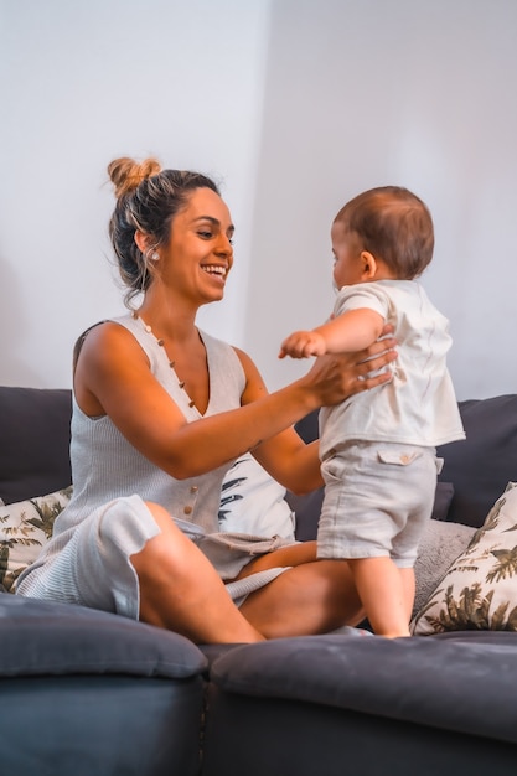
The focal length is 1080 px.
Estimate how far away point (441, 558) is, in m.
2.23
